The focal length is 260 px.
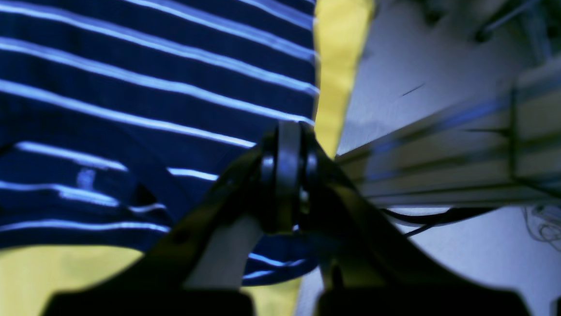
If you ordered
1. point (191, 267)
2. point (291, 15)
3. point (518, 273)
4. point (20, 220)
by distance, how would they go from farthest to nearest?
point (518, 273)
point (291, 15)
point (20, 220)
point (191, 267)

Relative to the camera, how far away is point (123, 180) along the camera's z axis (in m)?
0.19

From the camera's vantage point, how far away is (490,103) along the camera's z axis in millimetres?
151

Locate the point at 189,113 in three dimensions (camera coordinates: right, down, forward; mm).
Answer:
(-72, -35, 210)

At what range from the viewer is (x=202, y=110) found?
8.35 inches

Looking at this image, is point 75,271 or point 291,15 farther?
point 291,15

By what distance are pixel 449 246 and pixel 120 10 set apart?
4.232 feet

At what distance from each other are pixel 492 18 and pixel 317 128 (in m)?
1.67

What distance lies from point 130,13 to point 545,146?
0.947 ft

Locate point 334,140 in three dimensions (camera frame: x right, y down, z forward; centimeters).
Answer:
(4.9, -1.6, 23.7)

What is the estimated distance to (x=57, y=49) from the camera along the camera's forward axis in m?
0.20

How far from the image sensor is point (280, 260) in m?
0.20

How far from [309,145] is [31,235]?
0.631ft

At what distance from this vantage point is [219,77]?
220 millimetres

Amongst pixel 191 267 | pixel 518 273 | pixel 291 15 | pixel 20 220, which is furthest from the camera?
pixel 518 273

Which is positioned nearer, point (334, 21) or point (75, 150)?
point (75, 150)

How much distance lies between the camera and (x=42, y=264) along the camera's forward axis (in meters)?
0.17

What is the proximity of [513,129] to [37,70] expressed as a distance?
0.31 m

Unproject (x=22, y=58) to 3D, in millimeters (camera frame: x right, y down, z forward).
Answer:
(-187, -72, 189)

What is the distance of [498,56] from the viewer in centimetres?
130.3

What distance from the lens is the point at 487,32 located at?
1312mm

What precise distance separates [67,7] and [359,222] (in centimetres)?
26.7

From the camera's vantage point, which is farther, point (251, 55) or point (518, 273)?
point (518, 273)
